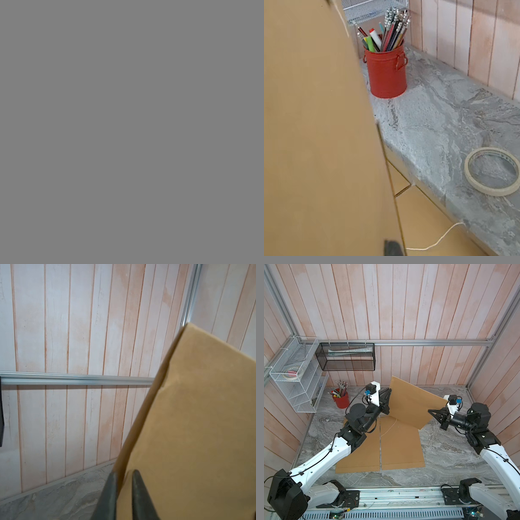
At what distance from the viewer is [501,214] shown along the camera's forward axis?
0.470 meters

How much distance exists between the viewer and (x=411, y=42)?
93.5 cm

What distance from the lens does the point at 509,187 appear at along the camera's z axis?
1.614ft

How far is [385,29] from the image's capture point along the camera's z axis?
0.652 m

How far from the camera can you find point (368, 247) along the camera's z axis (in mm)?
80

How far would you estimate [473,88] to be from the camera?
70.9 centimetres

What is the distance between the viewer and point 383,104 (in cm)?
70.7

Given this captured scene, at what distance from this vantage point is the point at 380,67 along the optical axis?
0.673 m
